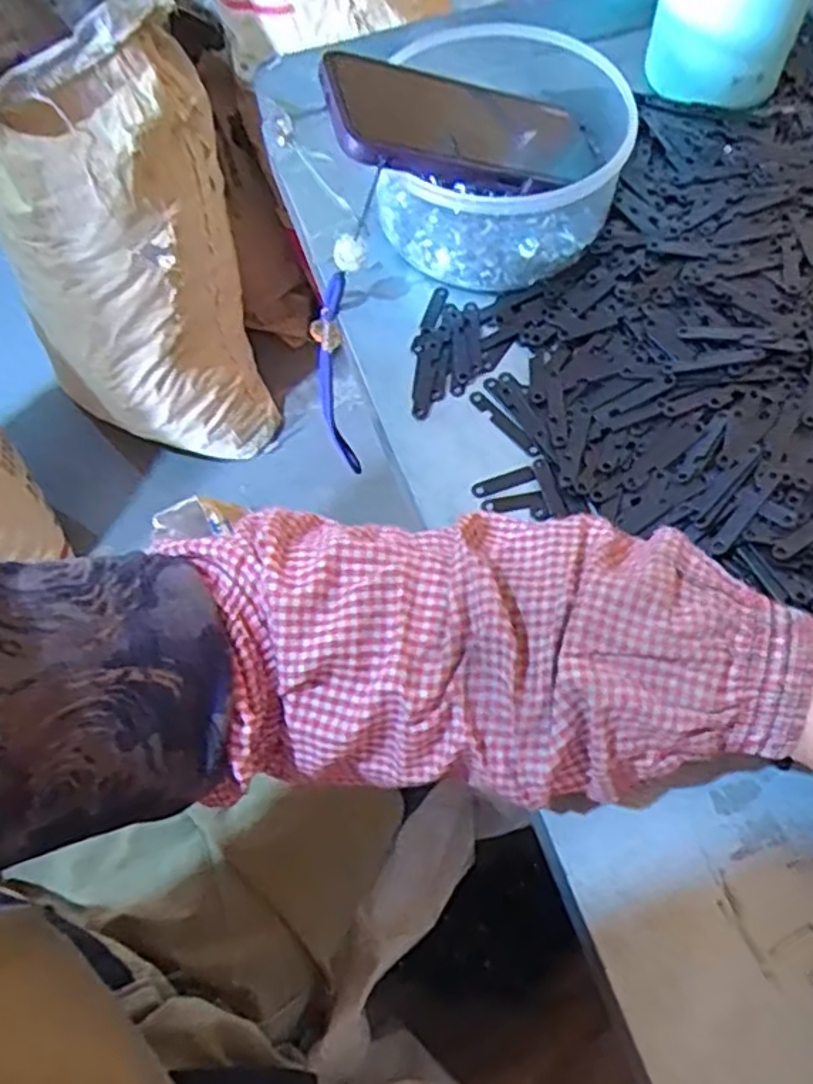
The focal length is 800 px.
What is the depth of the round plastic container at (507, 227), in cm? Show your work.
Endpoints: (505, 22), (505, 293)
Actual size ~ 16.1 cm
Apparent size = 293 - 22 = 271 px
Distance from the camera = focal length * actual size / apparent size = 800 * 16.1 / 271 = 47.5 cm
